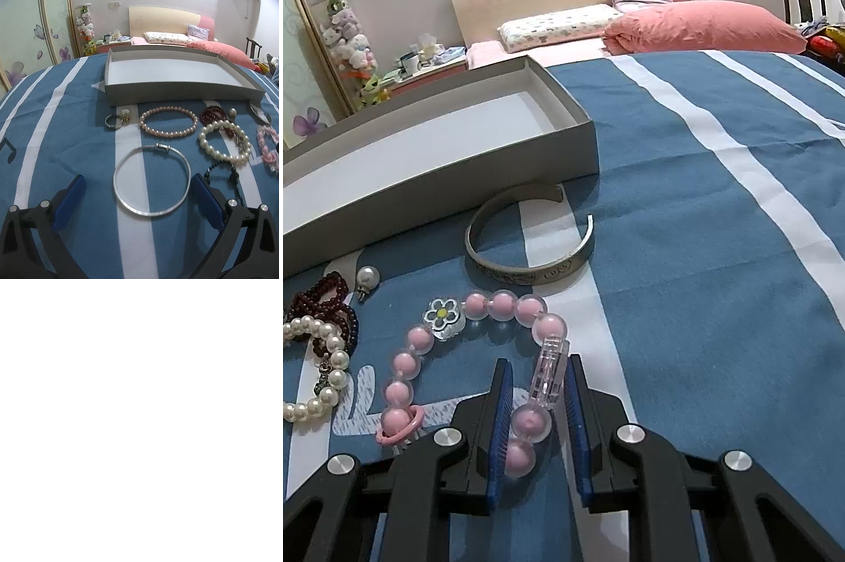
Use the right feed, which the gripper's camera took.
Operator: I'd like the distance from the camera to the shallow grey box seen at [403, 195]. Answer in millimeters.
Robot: 187 mm.
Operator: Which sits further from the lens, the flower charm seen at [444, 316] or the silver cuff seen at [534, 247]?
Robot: The silver cuff.
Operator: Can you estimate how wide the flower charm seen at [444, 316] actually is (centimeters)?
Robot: 1.7 cm.
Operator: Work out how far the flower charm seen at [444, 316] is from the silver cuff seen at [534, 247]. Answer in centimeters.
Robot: 5.7 cm.
